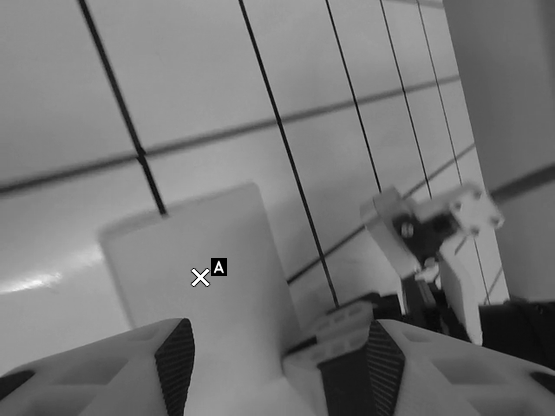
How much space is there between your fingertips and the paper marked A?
9.5 centimeters
